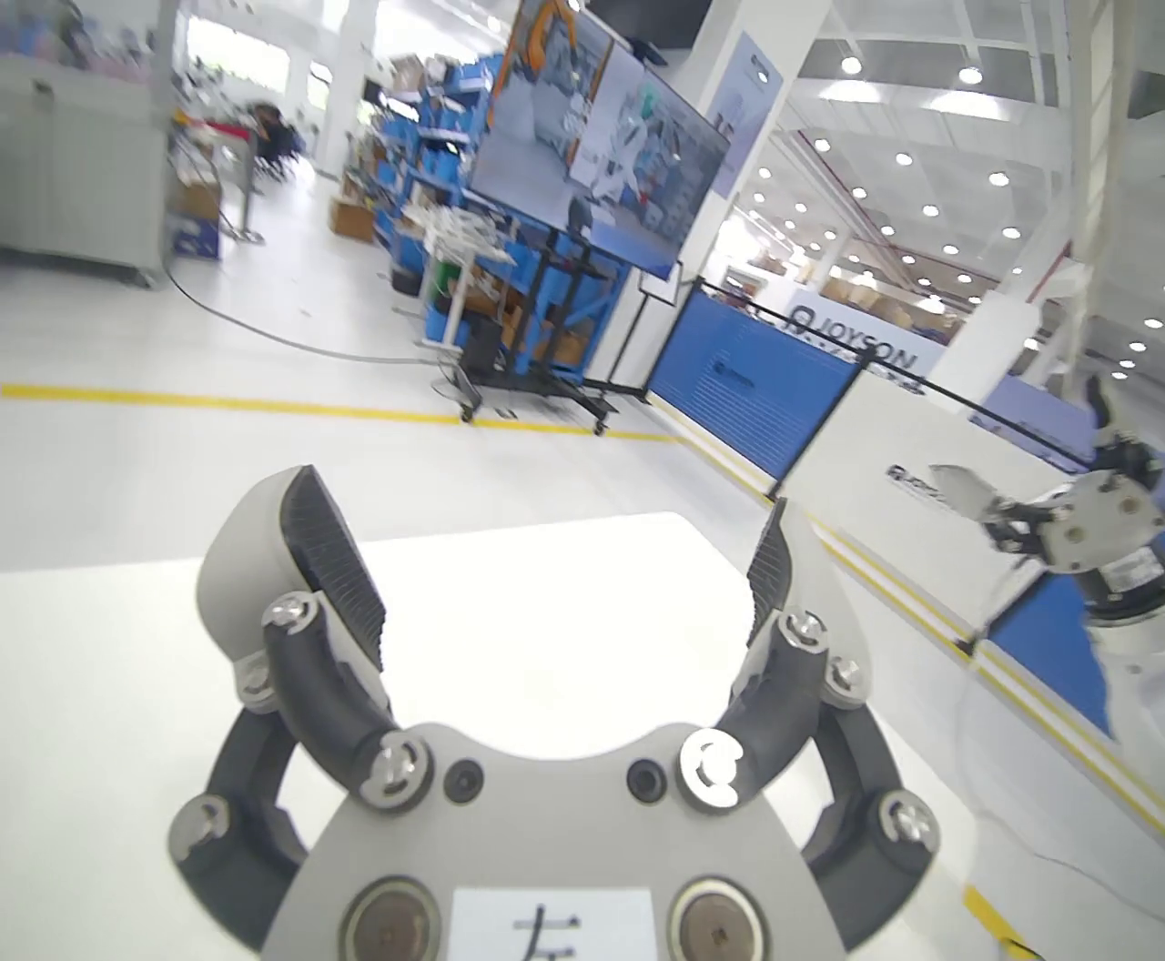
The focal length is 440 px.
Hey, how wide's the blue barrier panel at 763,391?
90.0 centimeters wide.
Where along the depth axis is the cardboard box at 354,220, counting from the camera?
About 565.7 centimeters from the camera.
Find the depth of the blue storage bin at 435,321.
Its depth is about 327.7 centimeters.
